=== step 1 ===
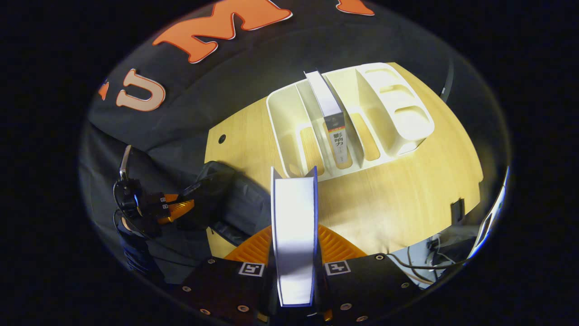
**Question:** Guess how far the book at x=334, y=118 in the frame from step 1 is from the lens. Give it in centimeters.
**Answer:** around 20.0 cm

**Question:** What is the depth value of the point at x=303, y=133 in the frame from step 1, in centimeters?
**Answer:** around 46.6 cm

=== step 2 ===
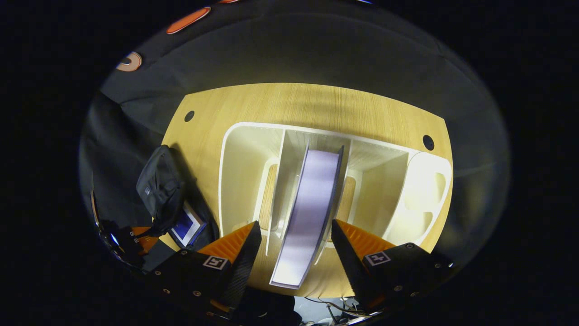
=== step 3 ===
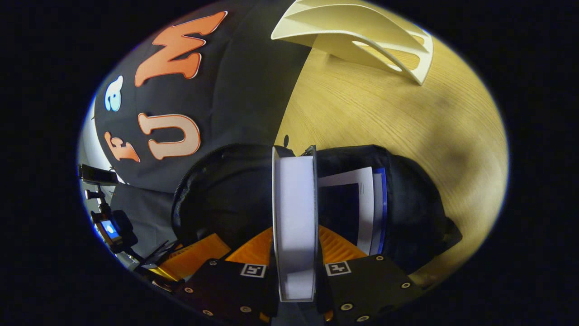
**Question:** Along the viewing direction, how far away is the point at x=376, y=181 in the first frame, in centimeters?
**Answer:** around 33.7 cm

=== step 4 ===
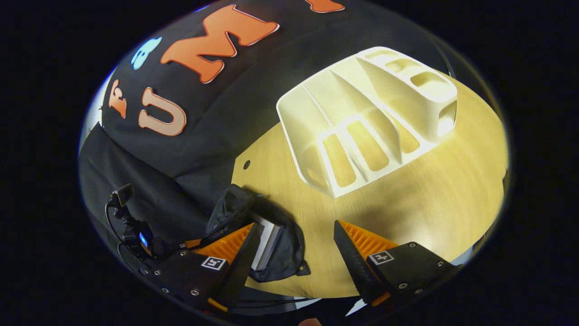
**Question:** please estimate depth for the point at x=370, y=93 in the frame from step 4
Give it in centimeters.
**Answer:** around 27.3 cm

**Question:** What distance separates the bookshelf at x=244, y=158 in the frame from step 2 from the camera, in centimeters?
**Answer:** around 24.0 cm

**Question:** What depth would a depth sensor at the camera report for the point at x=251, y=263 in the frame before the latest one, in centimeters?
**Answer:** around 7.6 cm

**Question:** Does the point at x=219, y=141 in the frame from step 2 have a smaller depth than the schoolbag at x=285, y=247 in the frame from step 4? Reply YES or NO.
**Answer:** NO

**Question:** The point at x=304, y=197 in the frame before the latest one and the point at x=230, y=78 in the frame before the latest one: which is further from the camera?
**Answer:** the point at x=230, y=78 in the frame before the latest one

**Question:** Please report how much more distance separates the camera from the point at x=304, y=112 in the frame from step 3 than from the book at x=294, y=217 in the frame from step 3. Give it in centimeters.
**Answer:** around 30.5 cm

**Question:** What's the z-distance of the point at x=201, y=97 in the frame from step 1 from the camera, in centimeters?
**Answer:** around 47.6 cm

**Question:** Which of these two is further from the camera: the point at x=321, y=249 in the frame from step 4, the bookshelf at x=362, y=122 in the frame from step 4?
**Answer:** the bookshelf at x=362, y=122 in the frame from step 4

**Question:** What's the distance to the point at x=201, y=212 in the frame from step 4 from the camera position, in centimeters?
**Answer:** around 80.3 cm

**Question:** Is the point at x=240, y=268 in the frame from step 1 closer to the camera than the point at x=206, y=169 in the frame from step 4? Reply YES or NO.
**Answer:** YES

